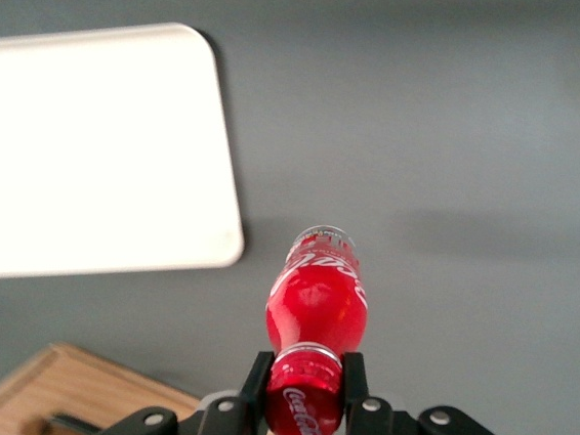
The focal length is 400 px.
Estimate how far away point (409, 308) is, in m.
0.499
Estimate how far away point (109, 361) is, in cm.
54.1
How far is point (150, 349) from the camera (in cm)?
53.2
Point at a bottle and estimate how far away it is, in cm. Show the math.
Location: (316, 303)
Endpoints: (268, 335), (360, 336)
Size in the image = √((360 − 268)² + (336 − 335)²) = 92 px
Real size ≈ 3.8 cm
Distance from the camera = focal length × real size ÷ size in the image = 400 × 3.8 ÷ 92 = 16.5 cm
